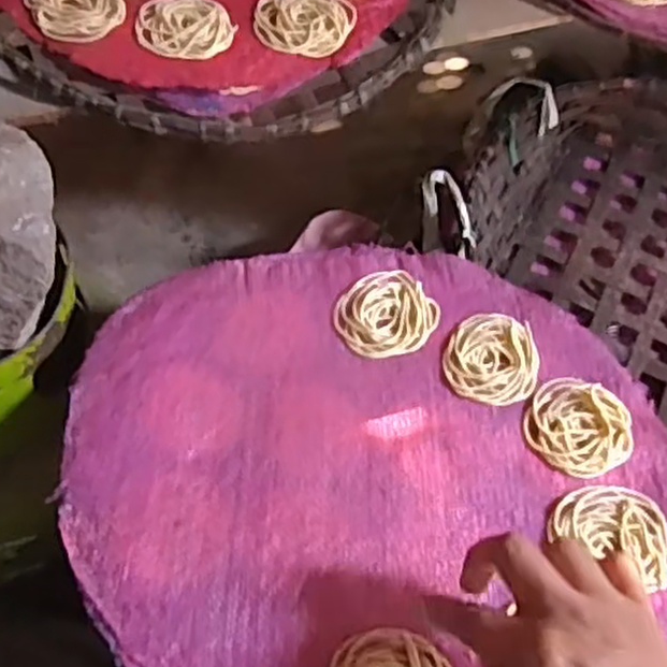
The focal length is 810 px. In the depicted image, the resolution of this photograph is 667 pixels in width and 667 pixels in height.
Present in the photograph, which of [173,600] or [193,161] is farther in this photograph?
[193,161]

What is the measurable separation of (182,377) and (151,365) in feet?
0.069

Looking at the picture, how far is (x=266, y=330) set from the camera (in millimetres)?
545

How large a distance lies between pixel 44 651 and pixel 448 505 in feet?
0.964

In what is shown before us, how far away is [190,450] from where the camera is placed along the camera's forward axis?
1.614ft

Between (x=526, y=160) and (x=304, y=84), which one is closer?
(x=304, y=84)

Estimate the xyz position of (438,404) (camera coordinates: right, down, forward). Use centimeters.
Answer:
(6.6, 4.4, 52.7)

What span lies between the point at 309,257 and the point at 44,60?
23.5 cm

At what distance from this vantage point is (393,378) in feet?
1.755

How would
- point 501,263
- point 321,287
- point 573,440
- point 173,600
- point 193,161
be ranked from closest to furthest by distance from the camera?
point 173,600 < point 573,440 < point 321,287 < point 501,263 < point 193,161

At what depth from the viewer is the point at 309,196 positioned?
0.991 metres

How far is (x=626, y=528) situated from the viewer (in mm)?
481

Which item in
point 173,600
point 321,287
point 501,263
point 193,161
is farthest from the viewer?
point 193,161

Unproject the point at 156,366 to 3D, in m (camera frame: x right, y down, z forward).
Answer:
(-0.114, 0.021, 0.517)

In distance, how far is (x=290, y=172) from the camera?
3.272ft

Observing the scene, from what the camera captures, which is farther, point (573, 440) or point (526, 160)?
point (526, 160)

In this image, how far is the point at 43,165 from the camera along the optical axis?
473mm

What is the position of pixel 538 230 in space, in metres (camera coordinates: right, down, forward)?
(0.215, -0.110, 0.866)

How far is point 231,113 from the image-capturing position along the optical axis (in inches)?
22.41

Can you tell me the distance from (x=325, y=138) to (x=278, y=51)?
1.476ft

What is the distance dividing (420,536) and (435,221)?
38.6cm

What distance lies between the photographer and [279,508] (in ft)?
1.571

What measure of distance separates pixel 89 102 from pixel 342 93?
183 mm
